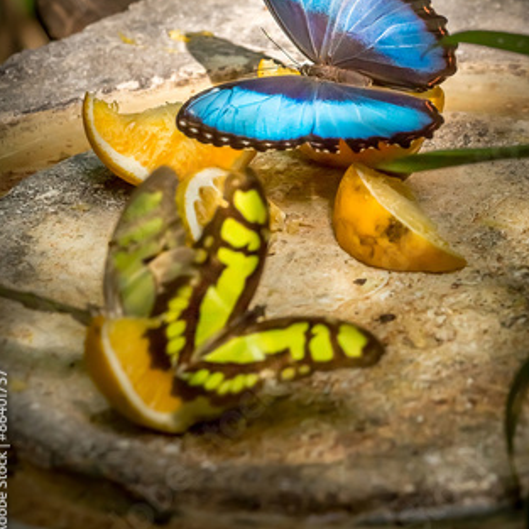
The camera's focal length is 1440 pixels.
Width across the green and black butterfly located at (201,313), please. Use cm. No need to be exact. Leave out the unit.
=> 8
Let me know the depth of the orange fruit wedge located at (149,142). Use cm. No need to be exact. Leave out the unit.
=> 54
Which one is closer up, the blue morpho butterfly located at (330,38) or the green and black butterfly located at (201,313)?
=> green and black butterfly
